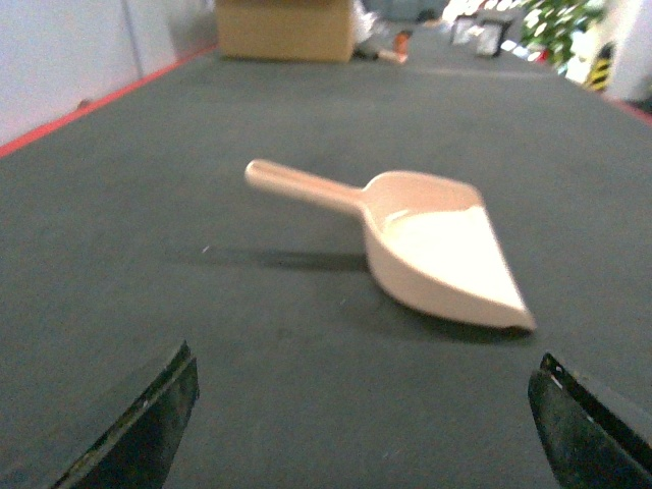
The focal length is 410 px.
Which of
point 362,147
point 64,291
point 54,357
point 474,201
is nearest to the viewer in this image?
point 54,357

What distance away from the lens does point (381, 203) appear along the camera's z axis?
481 mm

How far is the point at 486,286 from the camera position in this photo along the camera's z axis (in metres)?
0.403

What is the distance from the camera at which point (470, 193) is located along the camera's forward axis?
1.750 ft

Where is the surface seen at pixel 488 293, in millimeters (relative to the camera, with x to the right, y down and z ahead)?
(147, 39, 393)

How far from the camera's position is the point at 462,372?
32.4cm

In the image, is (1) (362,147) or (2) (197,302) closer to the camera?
(2) (197,302)

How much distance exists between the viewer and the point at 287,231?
19.30 inches

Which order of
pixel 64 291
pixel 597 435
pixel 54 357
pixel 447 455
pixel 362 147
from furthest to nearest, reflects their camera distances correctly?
pixel 362 147 > pixel 64 291 > pixel 54 357 > pixel 447 455 > pixel 597 435

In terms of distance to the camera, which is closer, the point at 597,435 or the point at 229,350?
the point at 597,435

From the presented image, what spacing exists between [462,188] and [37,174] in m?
0.623

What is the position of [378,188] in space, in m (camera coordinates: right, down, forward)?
(0.049, -0.074, 0.462)

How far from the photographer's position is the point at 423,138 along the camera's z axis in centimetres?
79.9

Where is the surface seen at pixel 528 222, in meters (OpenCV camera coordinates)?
(0.248, -0.040, 0.524)

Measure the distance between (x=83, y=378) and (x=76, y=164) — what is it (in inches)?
18.40

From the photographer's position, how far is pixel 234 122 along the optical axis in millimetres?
852

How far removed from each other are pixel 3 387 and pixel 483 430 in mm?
354

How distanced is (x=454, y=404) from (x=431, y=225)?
0.818ft

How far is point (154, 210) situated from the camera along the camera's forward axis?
529 millimetres

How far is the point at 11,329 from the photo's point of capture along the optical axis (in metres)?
0.353

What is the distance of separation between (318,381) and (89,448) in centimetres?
25.8

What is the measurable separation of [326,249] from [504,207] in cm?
26.7

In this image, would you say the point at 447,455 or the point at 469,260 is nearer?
the point at 447,455
